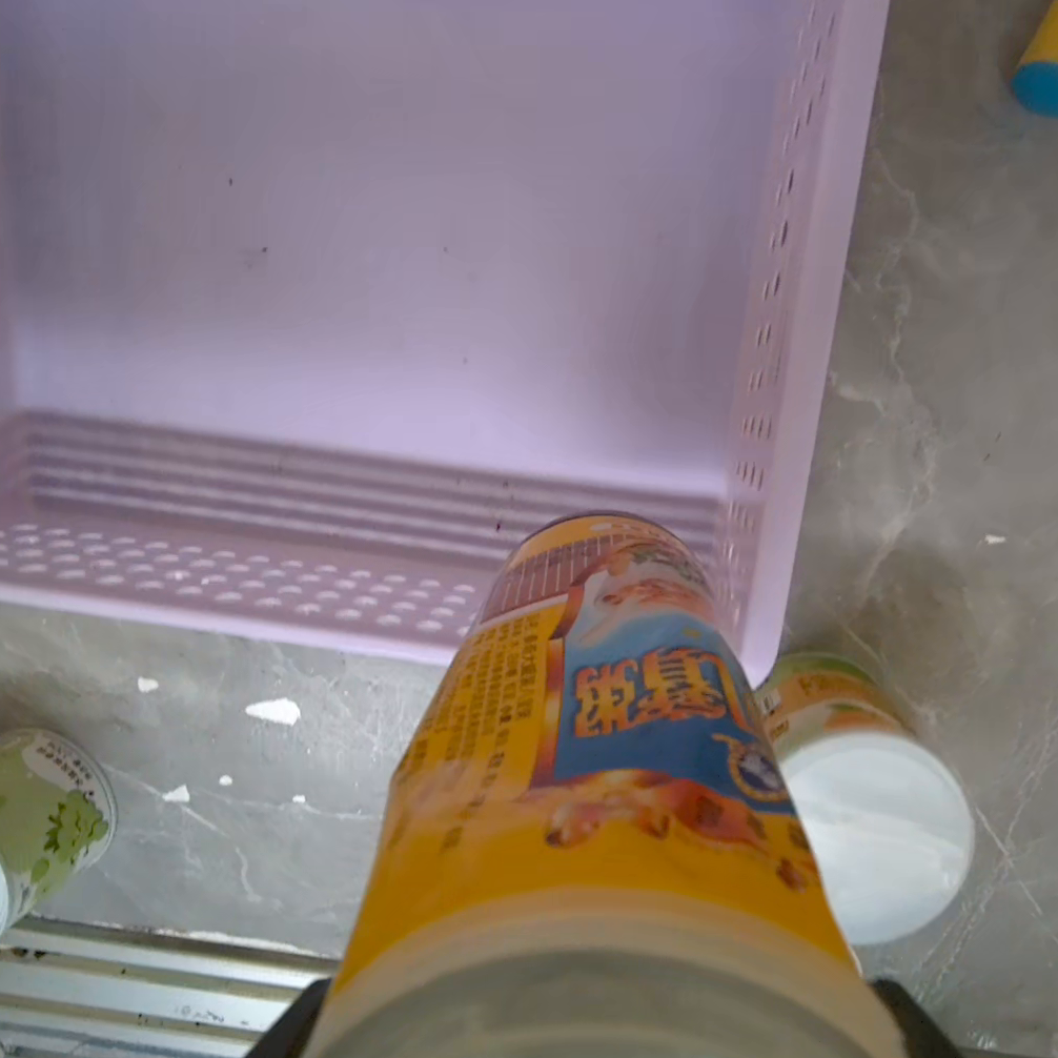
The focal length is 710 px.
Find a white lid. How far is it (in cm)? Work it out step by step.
Position in the image: (882, 808)
Edges: (855, 731), (923, 925)
Apparent size = √((923 − 855)² + (925 − 731)²) = 206 px
Real size ≈ 7.0 cm
Depth = focal length × real size / apparent size = 710 × 7.0 / 206 = 24.1 cm
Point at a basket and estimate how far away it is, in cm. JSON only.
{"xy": [329, 278], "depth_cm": 29.5}
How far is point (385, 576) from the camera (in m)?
0.291
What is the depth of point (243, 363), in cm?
30.6
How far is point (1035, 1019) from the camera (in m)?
0.354
